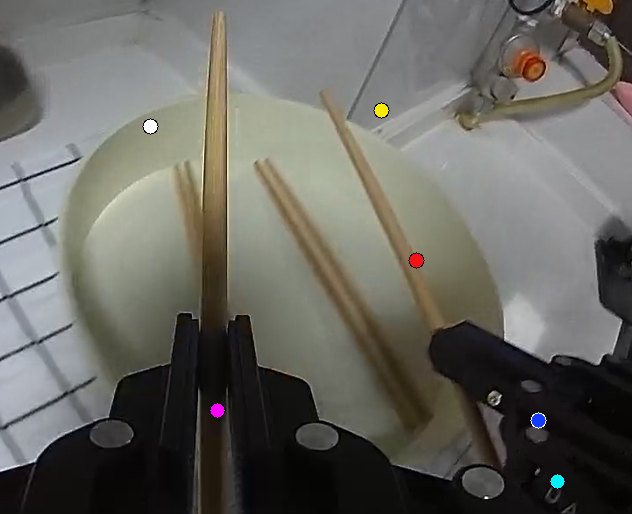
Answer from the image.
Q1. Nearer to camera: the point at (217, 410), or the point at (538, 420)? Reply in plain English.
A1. Weighing the point at (217, 410) against the point at (538, 420) for camera distance, the nearer is the point at (217, 410).

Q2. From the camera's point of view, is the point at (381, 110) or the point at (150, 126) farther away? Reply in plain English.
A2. Between the point at (150, 126) and the point at (381, 110), the object deeper in the scene is the point at (381, 110).

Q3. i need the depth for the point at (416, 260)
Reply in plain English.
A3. The estimated depth of the point at (416, 260) from the camera is 43.1cm.

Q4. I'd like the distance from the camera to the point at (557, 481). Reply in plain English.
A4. Looking through the camera, the point at (557, 481) is about 12.0cm away.

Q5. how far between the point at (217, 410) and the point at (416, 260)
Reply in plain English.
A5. The distance of the point at (217, 410) from the point at (416, 260) is about 32.7cm.

